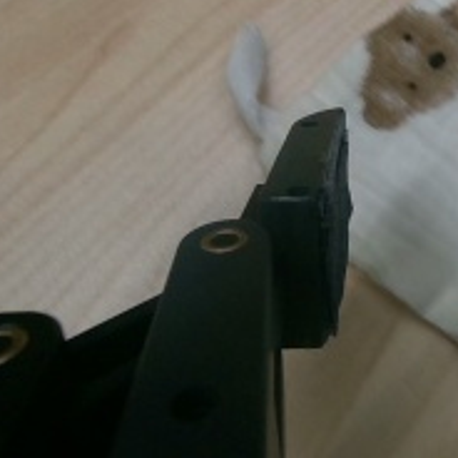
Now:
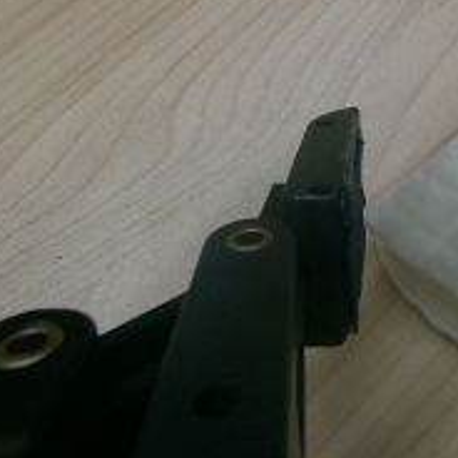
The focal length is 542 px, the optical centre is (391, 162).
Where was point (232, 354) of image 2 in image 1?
on the gripper
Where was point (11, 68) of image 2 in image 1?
[78, 193]
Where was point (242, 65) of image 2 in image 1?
hidden
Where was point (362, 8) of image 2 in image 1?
[446, 110]
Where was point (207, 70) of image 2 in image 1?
hidden
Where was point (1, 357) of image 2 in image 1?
on the gripper
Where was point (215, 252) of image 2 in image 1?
on the gripper
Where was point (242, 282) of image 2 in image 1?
on the gripper
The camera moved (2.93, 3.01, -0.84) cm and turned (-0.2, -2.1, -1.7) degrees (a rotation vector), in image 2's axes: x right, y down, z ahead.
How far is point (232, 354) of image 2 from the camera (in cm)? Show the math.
In image 1: it moves with the camera, so can't triangulate
Depth by eye ≈ 5.5 cm
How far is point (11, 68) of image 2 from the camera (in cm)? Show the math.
In image 1: (78, 193)
Lens distortion: small
Corrected for the turn = (78, 193) rotated by (0.2, 2.1, 1.7) degrees = (103, 182)
Disparity in y = 182 − 68 = 114 px
Pixels from centre = 182 − 162 = 20 px
Depth = (focal length × move down − pixels from centre × move ahead) ÷ disparity = (542 × 3.01 − 20 × (-0.84)) ÷ 114 = (1631.42 − (-16.8)) ÷ 114 = 1648.22 ÷ 114 = 14.5 cm
